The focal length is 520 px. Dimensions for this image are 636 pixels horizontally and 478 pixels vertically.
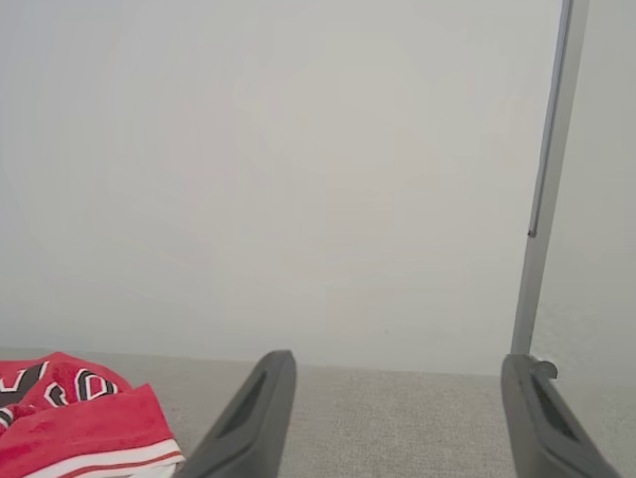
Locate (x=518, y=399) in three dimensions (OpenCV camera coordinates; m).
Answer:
(0.035, 0.028, 0.087)

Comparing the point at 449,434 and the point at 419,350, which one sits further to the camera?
the point at 419,350

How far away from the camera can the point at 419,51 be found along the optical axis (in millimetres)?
570

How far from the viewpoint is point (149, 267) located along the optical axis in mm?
700

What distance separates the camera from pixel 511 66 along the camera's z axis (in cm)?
55.6

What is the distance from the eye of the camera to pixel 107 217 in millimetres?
687

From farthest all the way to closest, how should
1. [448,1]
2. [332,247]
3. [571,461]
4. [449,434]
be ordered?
[332,247]
[448,1]
[449,434]
[571,461]

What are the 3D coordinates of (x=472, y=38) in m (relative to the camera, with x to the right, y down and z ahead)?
(0.166, -0.216, 0.556)

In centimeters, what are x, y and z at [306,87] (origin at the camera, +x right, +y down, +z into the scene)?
(-1.2, -16.9, 60.2)

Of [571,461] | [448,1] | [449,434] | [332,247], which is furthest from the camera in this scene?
[332,247]

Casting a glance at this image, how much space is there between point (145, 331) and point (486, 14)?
576 mm

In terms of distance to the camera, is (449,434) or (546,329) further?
(546,329)

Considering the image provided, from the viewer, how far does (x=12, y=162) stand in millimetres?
685

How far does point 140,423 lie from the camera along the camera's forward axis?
28.5cm

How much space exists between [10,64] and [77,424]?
521 mm

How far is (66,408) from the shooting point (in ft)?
0.954

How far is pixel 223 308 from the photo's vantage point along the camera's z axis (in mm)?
702

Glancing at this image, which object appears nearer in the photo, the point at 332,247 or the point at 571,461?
the point at 571,461

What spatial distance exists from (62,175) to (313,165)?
1.009ft

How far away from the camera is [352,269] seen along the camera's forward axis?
65.8 centimetres

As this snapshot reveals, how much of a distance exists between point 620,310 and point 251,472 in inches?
29.16

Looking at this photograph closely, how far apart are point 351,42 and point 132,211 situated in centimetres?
33.5

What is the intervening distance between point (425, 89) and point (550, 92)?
0.457 ft
